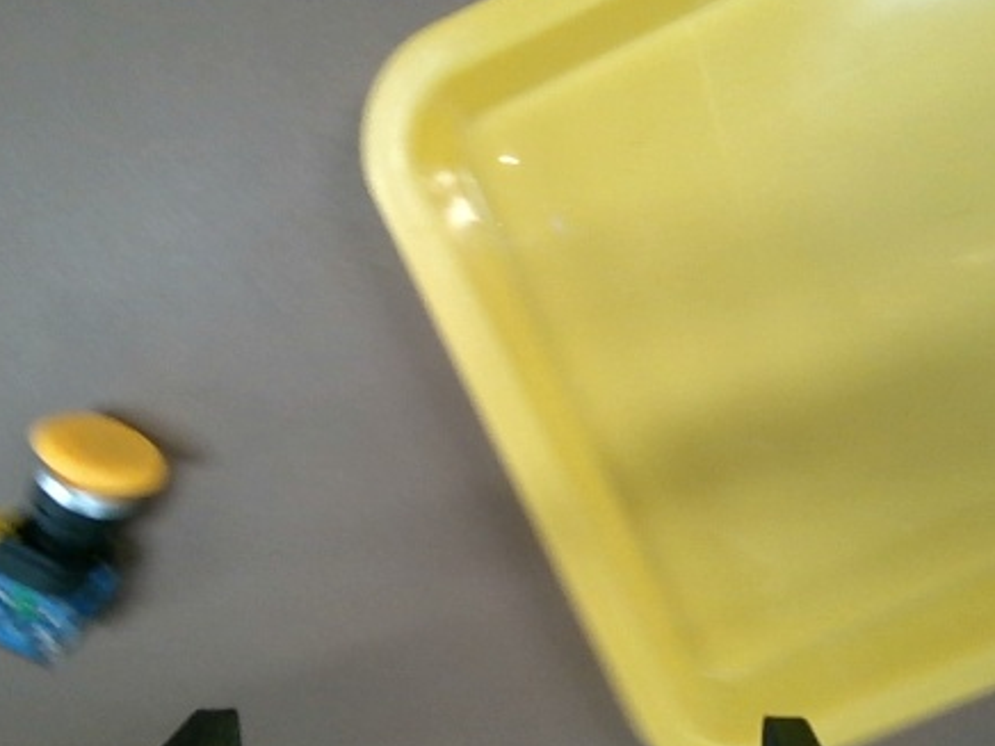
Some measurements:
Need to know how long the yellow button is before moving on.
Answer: approximately 4.6 cm
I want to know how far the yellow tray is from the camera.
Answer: approximately 28.9 cm
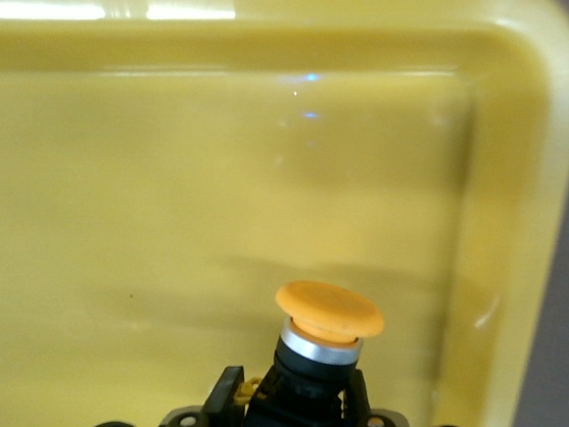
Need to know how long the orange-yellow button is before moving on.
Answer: approximately 3.9 cm
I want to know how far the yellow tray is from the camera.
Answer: approximately 16.0 cm
